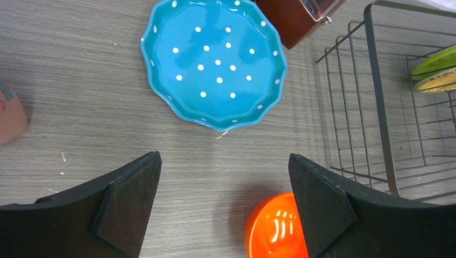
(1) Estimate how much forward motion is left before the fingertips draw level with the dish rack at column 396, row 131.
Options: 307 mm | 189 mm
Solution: 189 mm
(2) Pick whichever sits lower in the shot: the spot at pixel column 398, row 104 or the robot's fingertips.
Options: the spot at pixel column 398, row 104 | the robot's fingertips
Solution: the robot's fingertips
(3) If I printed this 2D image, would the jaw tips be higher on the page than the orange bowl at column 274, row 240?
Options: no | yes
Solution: yes
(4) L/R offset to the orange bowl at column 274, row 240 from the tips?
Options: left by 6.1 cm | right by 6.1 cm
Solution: right by 6.1 cm
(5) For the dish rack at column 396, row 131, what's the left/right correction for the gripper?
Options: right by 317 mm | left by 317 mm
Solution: right by 317 mm
